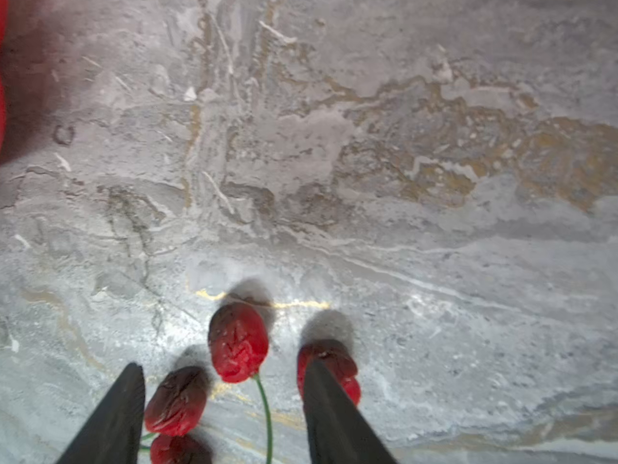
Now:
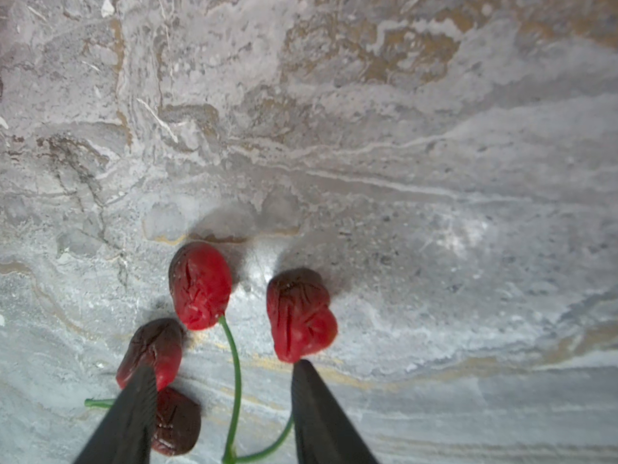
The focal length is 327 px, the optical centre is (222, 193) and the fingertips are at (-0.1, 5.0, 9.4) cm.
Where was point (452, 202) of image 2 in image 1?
[459, 302]
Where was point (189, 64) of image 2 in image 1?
[255, 153]
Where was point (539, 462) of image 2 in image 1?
out of view
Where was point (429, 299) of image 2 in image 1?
[433, 379]
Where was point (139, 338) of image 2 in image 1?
[171, 383]
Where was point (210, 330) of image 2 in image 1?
[237, 383]
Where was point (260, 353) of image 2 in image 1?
[278, 409]
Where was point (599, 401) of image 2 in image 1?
out of view
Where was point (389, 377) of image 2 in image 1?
[393, 443]
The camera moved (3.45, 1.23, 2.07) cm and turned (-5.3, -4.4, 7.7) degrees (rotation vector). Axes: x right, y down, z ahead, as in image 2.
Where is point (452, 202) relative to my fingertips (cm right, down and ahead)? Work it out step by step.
Same point in image 1: (459, 302)
Lens distortion: small
Corrected for the turn = (459, 302) rotated by (5.3, 4.4, -7.7) degrees = (505, 240)
Parallax in x = 505 - 452 = 53 px
Pixels from centre = 505 - 222 = 283 px
Depth = (focal length * move right - pixels from centre * move ahead) / parallax = (327 * 3.45 - 283 * 2.07) / 53 = (1128.15 - 585.81) / 53 = 542.34 / 53 = 10.2 cm
Right of the camera = (x - centre x) * depth / focal length = (452 - 222) * 10.2 / 327 = 7.2 cm
Down from the camera = (y - centre y) * depth / focal length = (202 - 193) * 10.2 / 327 = 0.3 cm
Offset = (right, down, depth) - fingertips = (7.2, 0.3, 10.2) - (-0.1, 5.0, 9.4) = (7.3, -4.7, 0.8) cm
Between the fingers? no
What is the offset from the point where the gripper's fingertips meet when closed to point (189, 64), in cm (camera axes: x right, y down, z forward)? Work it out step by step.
Same point in image 1: (255, 153)
Lens distortion: small
Corrected for the turn = (255, 153) rotated by (5.3, 4.4, -7.7) degrees = (273, 115)
Parallax in x = 273 - 189 = 84 px
Pixels from centre = 273 - 222 = 51 px
Depth = (focal length * move right - pixels from centre * move ahead) / parallax = (327 * 3.45 - 51 * 2.07) / 84 = (1128.15 - 105.57) / 84 = 1022.58 / 84 = 12.2 cm
Right of the camera ≈ -1.2 cm
Down from the camera ≈ -4.5 cm
Offset = (right, down, depth) - fingertips = (-1.2, -4.5, 12.2) - (-0.1, 5.0, 9.4) = (-1.1, -9.5, 2.8) cm
Between the fingers? no
